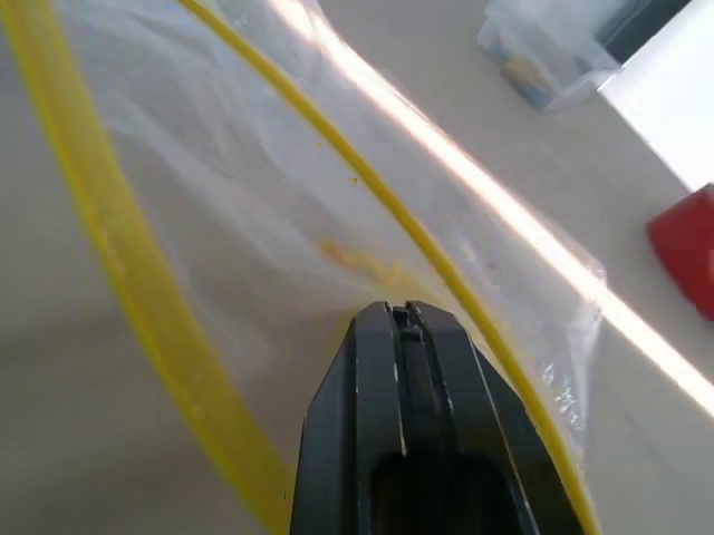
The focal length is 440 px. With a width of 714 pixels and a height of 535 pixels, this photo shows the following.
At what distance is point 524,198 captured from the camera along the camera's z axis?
255 mm

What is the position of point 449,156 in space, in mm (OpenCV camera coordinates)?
(53, -61, 233)

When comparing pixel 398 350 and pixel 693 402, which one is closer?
pixel 398 350

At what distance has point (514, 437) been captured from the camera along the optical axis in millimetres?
61

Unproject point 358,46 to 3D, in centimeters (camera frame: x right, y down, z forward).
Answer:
(0.5, -13.4, 25.9)

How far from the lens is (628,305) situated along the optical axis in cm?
26.0

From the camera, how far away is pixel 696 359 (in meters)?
0.269

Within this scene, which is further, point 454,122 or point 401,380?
point 454,122

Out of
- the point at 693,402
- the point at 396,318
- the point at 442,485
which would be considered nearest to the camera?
the point at 442,485

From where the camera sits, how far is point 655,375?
0.767ft

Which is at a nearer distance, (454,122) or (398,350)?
(398,350)

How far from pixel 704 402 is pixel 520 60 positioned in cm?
28.9

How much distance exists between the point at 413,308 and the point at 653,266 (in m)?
0.304

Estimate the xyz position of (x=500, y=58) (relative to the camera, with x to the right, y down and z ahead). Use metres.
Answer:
(0.131, -0.185, 0.377)

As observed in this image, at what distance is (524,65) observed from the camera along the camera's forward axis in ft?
1.205

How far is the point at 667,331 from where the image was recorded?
0.268m

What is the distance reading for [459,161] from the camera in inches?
9.45

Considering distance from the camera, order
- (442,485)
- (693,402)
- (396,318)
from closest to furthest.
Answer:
(442,485) < (396,318) < (693,402)

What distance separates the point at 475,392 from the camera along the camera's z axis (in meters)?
0.063
